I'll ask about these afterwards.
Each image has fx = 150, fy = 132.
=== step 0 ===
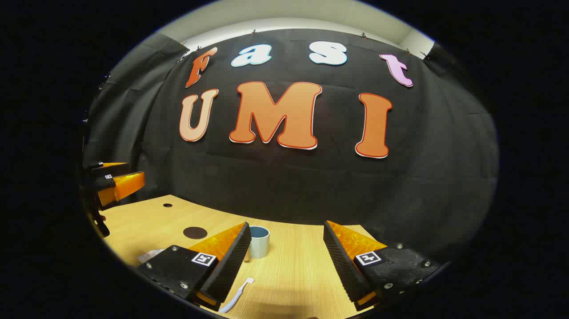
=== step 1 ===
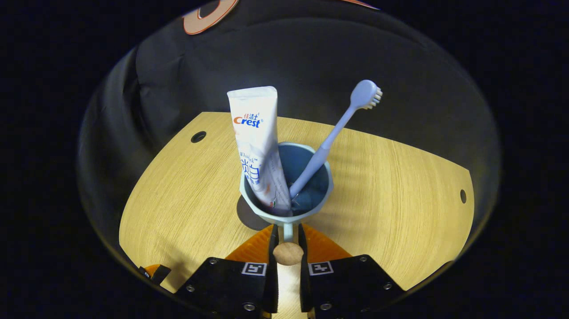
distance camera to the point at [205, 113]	45cm
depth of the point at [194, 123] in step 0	61cm
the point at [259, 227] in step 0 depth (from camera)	40cm
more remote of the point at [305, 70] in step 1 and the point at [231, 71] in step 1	The point at [231, 71] in step 1
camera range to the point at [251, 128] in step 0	58cm
